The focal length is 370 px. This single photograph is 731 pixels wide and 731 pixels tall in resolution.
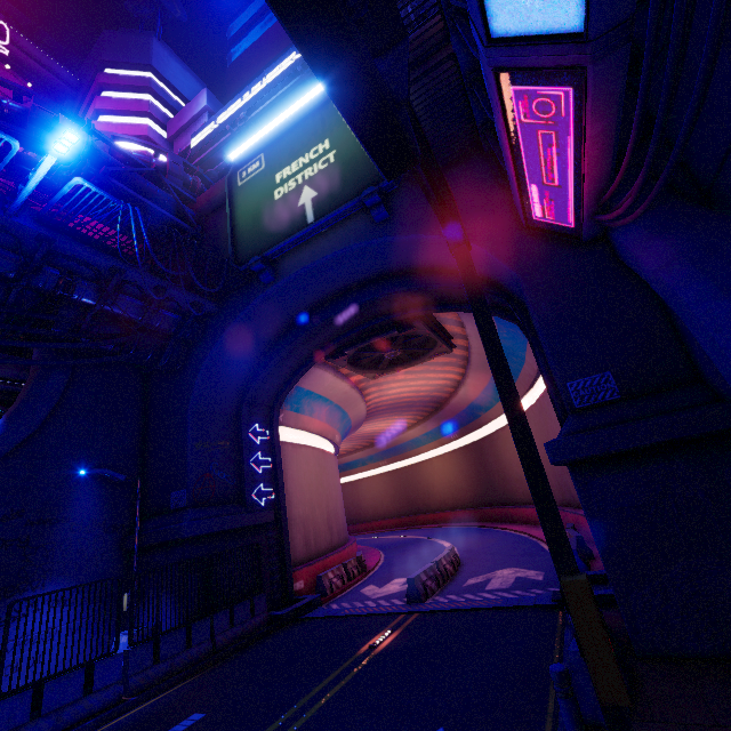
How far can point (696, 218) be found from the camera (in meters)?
6.87

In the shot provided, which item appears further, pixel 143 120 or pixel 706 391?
pixel 143 120

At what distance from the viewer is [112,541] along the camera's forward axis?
13.8 m

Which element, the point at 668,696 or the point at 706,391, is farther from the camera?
the point at 706,391

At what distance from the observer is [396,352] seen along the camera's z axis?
65.5 ft

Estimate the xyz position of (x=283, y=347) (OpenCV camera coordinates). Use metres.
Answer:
(-3.74, -0.81, 16.72)

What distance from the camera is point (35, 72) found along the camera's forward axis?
25.7 meters

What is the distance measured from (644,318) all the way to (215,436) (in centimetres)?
1535

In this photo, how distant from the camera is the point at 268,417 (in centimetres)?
1891

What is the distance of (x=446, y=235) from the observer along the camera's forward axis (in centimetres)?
475

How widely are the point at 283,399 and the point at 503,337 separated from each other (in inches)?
464

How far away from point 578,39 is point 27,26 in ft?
159

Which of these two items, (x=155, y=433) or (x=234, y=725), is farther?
(x=155, y=433)

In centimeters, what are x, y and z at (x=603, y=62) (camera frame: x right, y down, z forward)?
(324, -413, 497)

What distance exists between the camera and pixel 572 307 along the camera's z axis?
8820 millimetres

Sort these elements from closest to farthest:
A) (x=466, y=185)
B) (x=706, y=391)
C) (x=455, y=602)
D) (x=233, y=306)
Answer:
(x=706, y=391) → (x=466, y=185) → (x=455, y=602) → (x=233, y=306)

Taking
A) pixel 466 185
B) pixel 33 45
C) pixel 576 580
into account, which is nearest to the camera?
pixel 576 580

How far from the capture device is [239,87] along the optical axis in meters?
37.0

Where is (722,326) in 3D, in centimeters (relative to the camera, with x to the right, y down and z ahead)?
(535, -59, 548)

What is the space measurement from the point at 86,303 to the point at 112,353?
2.31 meters

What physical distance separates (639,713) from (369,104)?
8094mm

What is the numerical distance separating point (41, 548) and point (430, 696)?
506 inches

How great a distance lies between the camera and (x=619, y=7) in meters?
4.40
